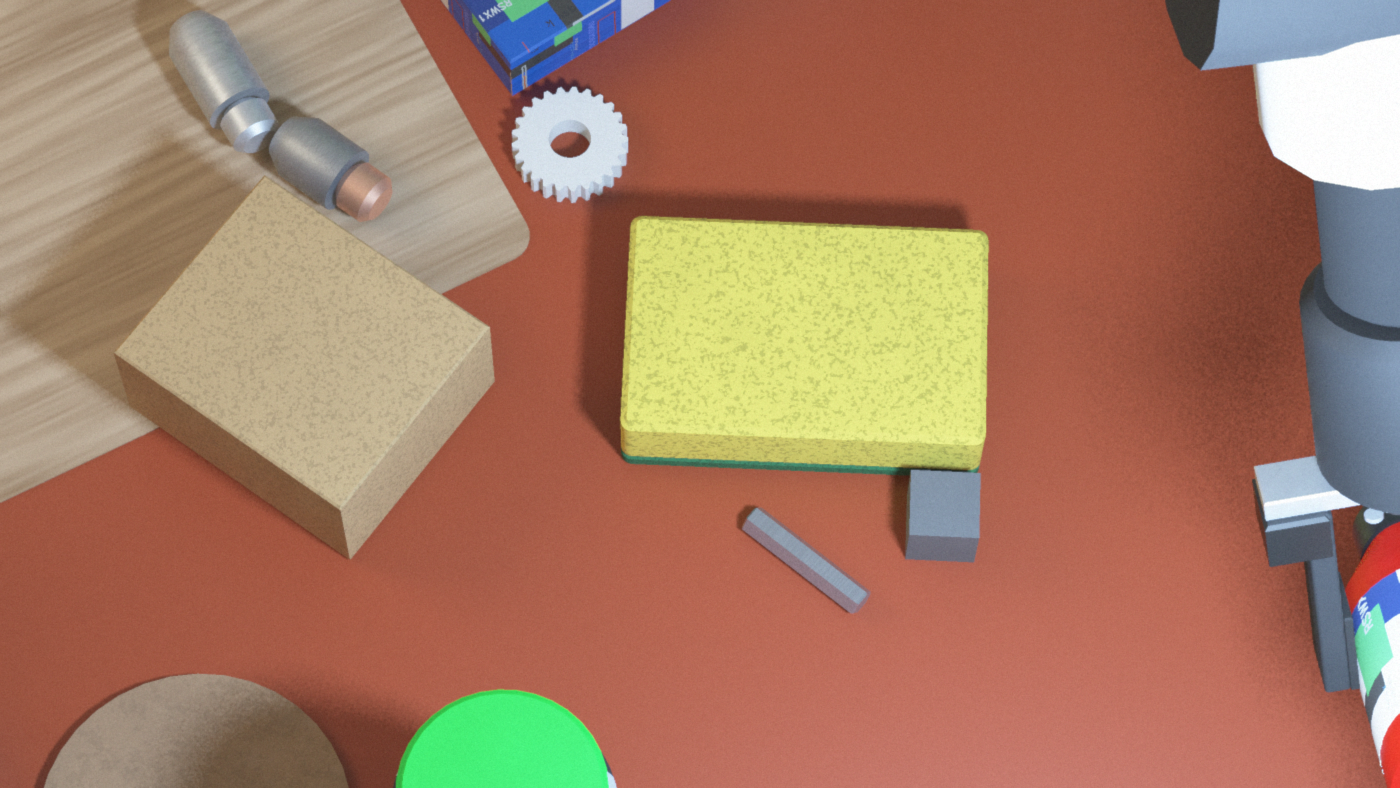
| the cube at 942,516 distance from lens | 1.26 metres |
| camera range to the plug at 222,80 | 1.32 metres |
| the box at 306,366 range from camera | 1.26 metres |
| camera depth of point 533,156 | 1.33 metres |
